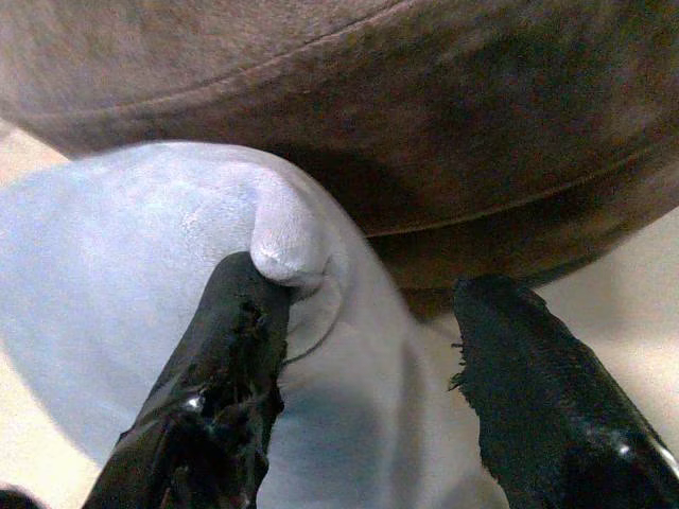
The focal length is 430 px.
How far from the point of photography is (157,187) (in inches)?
4.73

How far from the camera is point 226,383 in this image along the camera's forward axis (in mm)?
63

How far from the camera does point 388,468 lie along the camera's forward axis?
5.03 inches

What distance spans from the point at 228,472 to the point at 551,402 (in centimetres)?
4.8

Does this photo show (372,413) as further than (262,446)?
Yes

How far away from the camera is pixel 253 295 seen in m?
0.077

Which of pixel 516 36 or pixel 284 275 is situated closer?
pixel 284 275

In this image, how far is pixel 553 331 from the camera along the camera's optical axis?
2.86 inches

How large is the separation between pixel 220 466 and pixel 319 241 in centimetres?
4.8

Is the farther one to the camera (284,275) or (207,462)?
(284,275)

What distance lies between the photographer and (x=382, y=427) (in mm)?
123

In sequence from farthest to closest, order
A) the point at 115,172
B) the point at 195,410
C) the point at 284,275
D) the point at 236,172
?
the point at 115,172 > the point at 236,172 > the point at 284,275 > the point at 195,410

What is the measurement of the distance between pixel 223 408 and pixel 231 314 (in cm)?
1.5

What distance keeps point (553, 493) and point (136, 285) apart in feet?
0.357

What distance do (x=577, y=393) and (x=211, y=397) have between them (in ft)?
0.171

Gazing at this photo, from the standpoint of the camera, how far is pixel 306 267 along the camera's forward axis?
89 millimetres

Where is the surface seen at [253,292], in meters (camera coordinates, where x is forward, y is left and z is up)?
(0.078, 0.016, -0.008)

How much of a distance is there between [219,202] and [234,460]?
6.4 centimetres

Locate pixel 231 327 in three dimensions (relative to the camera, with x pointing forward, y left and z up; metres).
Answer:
(0.069, 0.017, -0.012)

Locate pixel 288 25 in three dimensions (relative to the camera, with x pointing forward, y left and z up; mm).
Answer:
(125, 15, 65)

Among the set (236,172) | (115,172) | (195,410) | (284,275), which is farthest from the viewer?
(115,172)

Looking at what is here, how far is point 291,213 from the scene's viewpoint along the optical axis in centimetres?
9.3

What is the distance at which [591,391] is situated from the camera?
0.061 m
